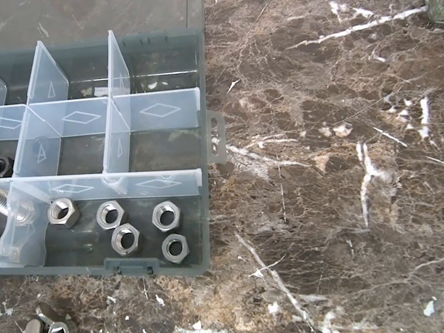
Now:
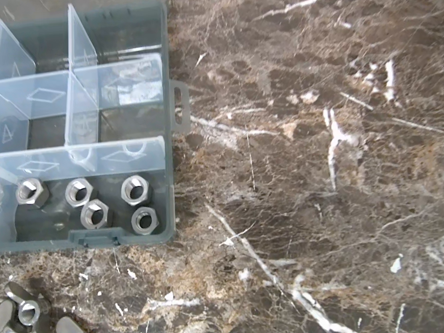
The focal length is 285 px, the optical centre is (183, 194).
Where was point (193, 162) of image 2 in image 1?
[223, 190]
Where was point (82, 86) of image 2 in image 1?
[119, 112]
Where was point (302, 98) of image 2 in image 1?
[334, 130]
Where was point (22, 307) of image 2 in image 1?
[52, 329]
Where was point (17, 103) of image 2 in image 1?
[51, 123]
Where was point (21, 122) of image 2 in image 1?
[53, 140]
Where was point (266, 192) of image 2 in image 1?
[297, 225]
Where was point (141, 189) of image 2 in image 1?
[172, 214]
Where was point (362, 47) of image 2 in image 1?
[396, 82]
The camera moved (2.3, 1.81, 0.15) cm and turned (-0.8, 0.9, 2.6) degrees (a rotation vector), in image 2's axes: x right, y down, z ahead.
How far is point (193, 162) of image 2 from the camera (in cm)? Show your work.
Match in image 1: (223, 190)
Lens distortion: small
Without the rotation = (223, 190) rotated by (0.8, -0.9, -2.6) degrees = (218, 184)
Shift in x = 218 − 193 = 25 px
Pixels from centre = 218 − 183 = 35 px
Depth = (focal length × move right − pixels from centre × move ahead) / shift = (285 × 2.3 − 35 × 0.15) / 25 = (655.5 − 5.25) / 25 = 650.25 / 25 = 26.0 cm
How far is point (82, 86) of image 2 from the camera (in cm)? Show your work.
Match in image 1: (119, 112)
Lens distortion: small, but non-square pixels can throw off triangulation
Depth ≈ 23.9 cm
